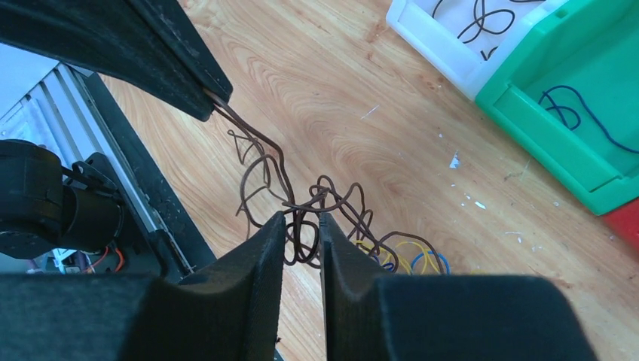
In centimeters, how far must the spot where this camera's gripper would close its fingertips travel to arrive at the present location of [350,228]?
15.1

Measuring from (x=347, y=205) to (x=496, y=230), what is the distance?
12.4cm

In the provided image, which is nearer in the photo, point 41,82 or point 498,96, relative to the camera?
point 498,96

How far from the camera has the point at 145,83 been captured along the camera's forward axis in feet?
0.321

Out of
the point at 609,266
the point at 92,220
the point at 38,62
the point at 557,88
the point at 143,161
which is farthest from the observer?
the point at 38,62

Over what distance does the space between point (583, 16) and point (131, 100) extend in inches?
18.95

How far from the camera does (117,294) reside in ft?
0.108

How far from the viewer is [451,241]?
10.42 inches

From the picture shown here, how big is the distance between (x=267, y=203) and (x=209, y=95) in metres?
0.225

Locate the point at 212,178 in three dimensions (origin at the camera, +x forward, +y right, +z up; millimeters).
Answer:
(354, -114, 0)

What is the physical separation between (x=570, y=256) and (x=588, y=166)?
70 mm

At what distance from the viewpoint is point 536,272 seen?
9.49 inches

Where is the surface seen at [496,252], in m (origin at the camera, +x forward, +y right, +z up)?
(0.253, 0.142, -0.058)

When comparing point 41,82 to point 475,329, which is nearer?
point 475,329

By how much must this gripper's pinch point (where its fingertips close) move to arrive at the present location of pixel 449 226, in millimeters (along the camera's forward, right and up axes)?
(120, 117, -21)

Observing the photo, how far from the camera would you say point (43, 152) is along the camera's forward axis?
281 millimetres

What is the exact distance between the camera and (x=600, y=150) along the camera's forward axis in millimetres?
249

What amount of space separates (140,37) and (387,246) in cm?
24.2

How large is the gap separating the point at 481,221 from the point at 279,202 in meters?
0.181

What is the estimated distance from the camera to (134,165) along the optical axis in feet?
1.330

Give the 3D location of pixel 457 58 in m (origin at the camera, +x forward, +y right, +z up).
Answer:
(0.265, 0.116, 0.099)

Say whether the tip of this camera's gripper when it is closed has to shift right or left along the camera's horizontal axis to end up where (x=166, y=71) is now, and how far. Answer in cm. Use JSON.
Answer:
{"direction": "left", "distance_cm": 3.7}

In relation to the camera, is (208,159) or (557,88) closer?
(557,88)

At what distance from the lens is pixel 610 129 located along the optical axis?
251mm

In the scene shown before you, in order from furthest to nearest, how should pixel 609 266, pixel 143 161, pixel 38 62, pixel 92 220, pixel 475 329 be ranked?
pixel 38 62, pixel 143 161, pixel 92 220, pixel 609 266, pixel 475 329

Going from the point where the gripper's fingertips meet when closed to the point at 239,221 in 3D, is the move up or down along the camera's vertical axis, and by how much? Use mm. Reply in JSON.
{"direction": "down", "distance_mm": 24}

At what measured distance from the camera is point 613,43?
26.9 cm
